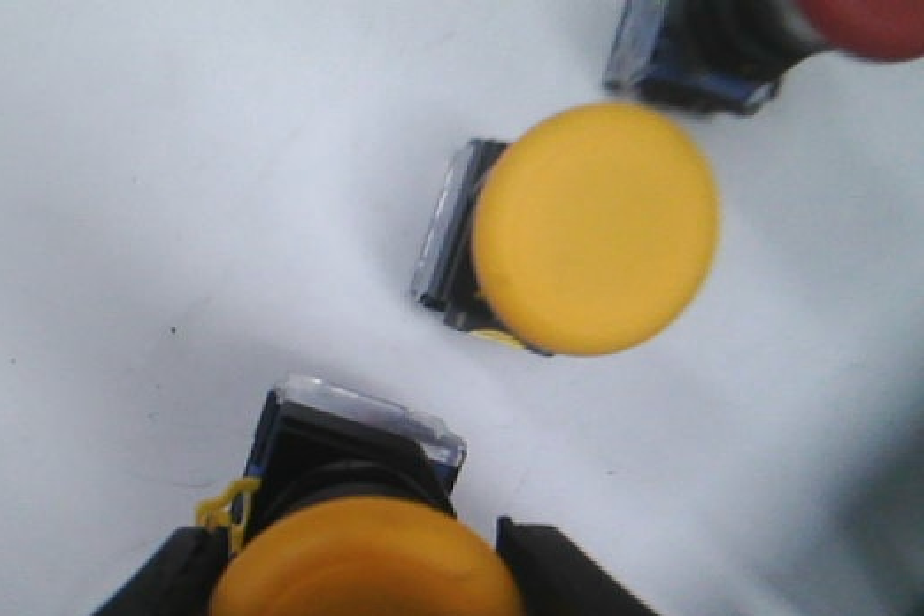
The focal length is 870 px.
the round yellow button at (595, 229) real width	1.5 inches
measured distance the round yellow button at (595, 229) to the red button at (882, 30)	2.0 inches
